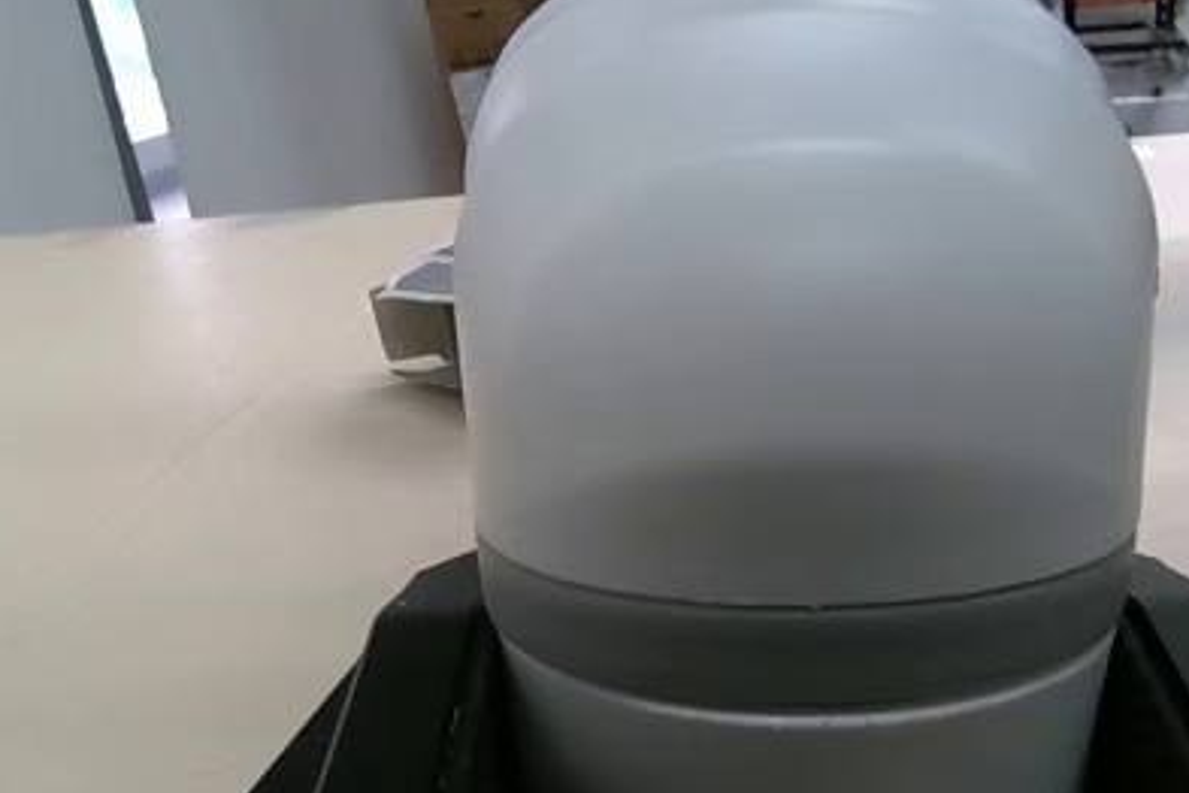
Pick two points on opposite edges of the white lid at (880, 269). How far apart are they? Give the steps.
Real span ≈ 4.1 cm
Edge pixels: (458, 269), (1154, 269)
Span in the image = 1154 − 458 = 696 px
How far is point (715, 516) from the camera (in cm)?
6.2
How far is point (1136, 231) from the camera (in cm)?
6.8
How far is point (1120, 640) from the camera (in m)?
0.074
